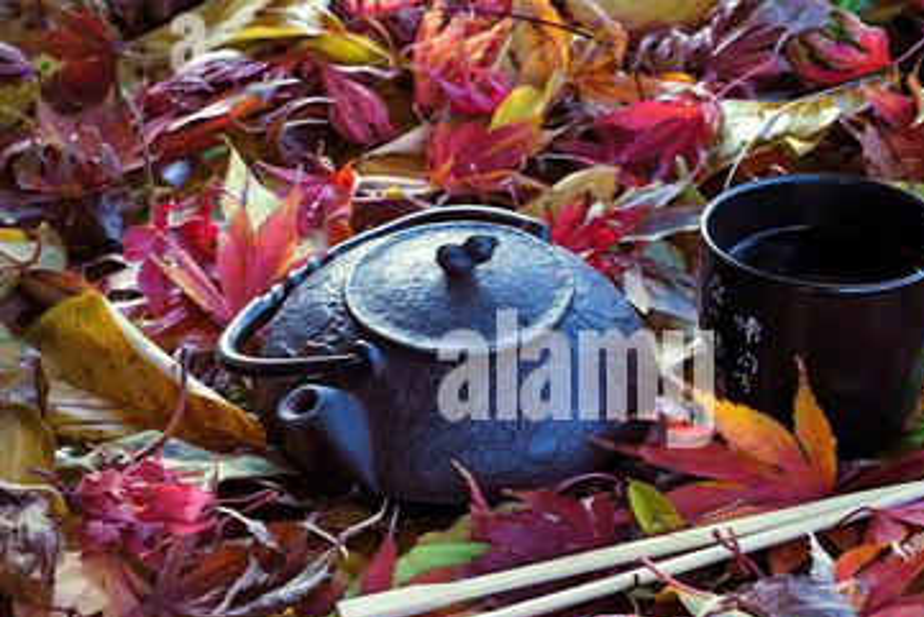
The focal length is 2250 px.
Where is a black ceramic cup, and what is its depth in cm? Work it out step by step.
Position in the image: (828, 298)
Opposite edges: (764, 180), (897, 433)
Span in pixels = √((897 − 764)² + (433 − 180)²) = 286 px
Actual span ≈ 9.6 cm
Depth = focal length × actual span / span in pixels = 2250 × 9.6 / 286 = 75.5 cm
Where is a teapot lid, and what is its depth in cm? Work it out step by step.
Position in the image: (459, 288)
Opposite edges: (344, 293), (574, 285)
Span in pixels = √((574 − 344)² + (293 − 285)²) = 230 px
Actual span ≈ 7.8 cm
Depth = focal length × actual span / span in pixels = 2250 × 7.8 / 230 = 76.3 cm
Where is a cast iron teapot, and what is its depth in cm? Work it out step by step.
Position in the image: (415, 352)
Opposite edges: (221, 362), (651, 352)
Span in pixels = √((651 − 221)² + (362 − 352)²) = 430 px
Actual span ≈ 14.5 cm
Depth = focal length × actual span / span in pixels = 2250 × 14.5 / 430 = 75.9 cm
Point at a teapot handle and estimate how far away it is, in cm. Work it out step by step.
Position in the image: (310, 267)
Opposite edges: (223, 367), (513, 211)
Span in pixels = √((513 − 223)² + (367 − 211)²) = 329 px
Actual span ≈ 11.4 cm
Depth = focal length × actual span / span in pixels = 2250 × 11.4 / 329 = 78.0 cm
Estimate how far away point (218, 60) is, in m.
0.968
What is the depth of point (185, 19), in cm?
100.5
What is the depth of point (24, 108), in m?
0.967
